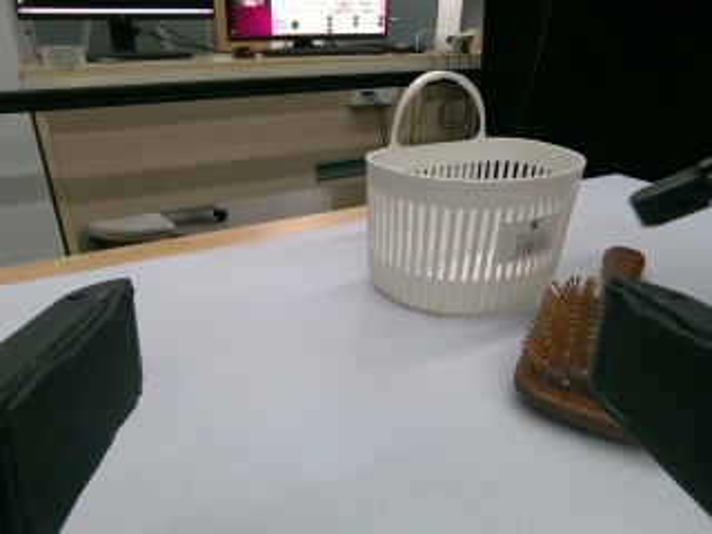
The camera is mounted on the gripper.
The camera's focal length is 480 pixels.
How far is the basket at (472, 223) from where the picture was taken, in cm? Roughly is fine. The camera is 31 centimetres from the basket at (472, 223).
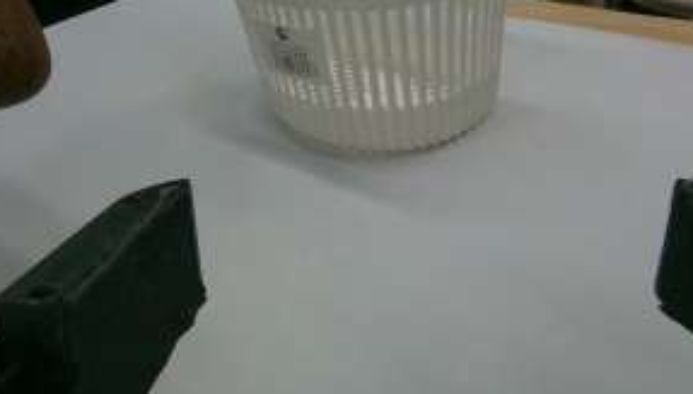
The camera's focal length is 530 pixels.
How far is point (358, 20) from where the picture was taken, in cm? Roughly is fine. The camera is 24 centimetres from point (358, 20).
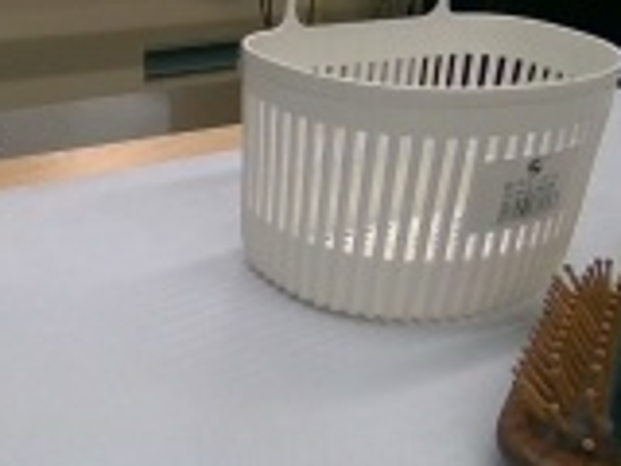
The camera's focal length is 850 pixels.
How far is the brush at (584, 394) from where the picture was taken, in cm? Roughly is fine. The camera is 27 centimetres from the brush at (584, 394).
